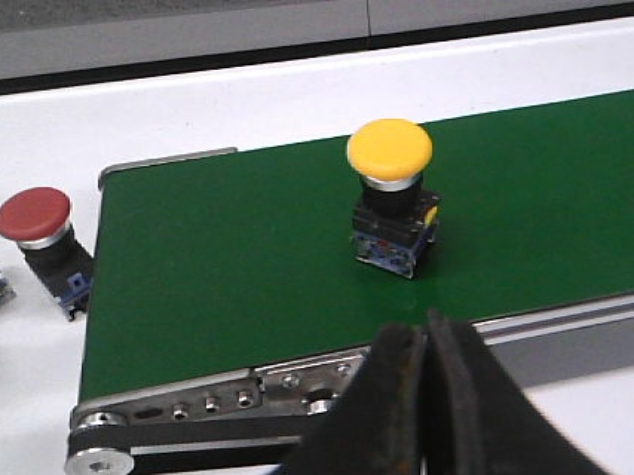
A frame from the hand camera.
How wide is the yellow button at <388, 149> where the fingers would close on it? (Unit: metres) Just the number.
0.036
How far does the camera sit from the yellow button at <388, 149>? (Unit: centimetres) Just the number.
31.6
